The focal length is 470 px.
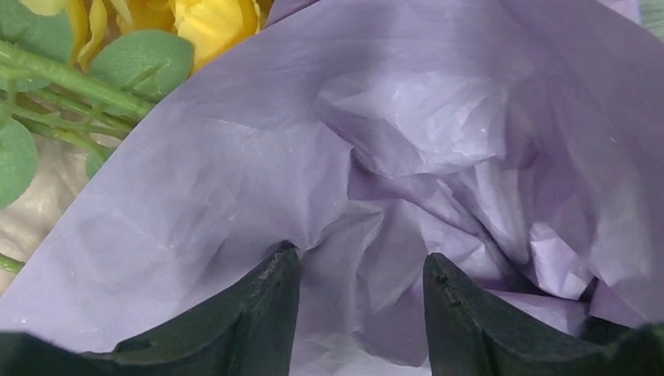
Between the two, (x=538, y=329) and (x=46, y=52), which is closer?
(x=538, y=329)

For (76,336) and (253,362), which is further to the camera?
(76,336)

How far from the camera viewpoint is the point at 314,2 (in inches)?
4.83

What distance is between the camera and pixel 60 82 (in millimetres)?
121

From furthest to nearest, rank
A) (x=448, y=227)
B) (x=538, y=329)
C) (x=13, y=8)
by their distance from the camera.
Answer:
(x=448, y=227) > (x=13, y=8) > (x=538, y=329)

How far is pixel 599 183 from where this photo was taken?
13.9cm

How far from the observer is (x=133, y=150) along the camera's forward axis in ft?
0.42

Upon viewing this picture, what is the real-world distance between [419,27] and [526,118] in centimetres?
4.6

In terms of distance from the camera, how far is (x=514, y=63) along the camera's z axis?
13.8 centimetres

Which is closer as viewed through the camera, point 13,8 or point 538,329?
point 538,329

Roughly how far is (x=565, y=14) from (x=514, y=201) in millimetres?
63

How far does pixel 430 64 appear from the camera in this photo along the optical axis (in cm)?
14.0

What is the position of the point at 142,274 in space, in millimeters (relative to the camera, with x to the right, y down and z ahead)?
(-55, 26, 141)

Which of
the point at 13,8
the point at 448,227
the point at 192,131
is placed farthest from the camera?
the point at 448,227

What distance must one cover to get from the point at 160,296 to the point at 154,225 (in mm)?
23

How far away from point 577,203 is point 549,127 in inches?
1.04

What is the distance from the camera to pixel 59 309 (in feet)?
0.47

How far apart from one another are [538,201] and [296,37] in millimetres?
97

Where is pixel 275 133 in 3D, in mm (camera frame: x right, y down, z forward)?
(-16, -16, 139)

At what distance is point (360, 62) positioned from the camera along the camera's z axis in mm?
136

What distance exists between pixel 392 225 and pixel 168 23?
0.09m

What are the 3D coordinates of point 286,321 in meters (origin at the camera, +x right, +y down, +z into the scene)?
(-0.012, 0.036, 0.125)

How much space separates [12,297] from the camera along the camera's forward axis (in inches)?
5.53
